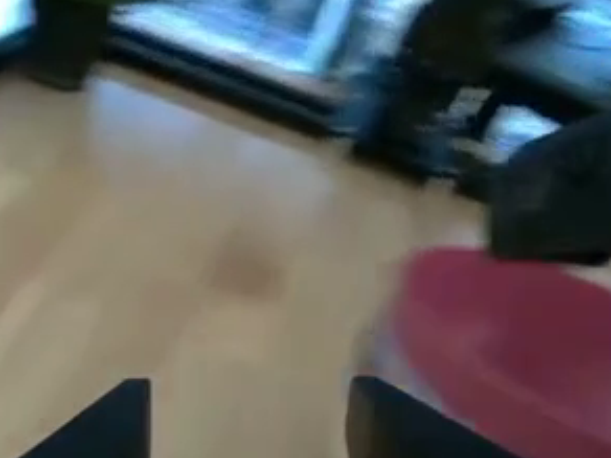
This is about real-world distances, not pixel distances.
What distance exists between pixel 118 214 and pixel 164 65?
0.920ft

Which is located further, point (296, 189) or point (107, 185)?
point (296, 189)

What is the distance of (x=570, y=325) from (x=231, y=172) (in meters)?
0.322

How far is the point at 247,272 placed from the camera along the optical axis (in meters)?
0.469

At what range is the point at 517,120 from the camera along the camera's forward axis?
1026 millimetres

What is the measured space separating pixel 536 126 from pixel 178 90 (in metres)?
0.548

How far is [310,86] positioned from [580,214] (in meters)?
0.658

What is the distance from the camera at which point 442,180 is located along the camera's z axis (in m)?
0.713

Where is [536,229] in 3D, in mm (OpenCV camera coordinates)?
(44, 0, 142)

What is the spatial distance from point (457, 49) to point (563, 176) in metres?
0.526

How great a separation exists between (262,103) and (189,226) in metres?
0.254

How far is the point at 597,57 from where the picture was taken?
117.7 cm

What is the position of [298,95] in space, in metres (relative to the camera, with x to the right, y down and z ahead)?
(-0.011, -0.141, 0.740)

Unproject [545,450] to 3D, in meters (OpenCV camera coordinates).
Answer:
(0.073, 0.069, 0.221)

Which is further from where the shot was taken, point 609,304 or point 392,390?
point 609,304

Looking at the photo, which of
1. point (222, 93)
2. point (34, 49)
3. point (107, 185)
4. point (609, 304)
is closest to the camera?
point (609, 304)

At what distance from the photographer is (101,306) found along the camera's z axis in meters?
0.380

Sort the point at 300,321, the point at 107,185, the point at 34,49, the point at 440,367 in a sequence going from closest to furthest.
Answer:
the point at 440,367, the point at 300,321, the point at 107,185, the point at 34,49

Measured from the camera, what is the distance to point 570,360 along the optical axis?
13.33 inches

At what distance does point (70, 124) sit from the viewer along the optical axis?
54.8 cm

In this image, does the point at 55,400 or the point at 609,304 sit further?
the point at 609,304

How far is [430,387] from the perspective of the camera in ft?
0.803

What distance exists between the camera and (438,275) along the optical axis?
0.315 m
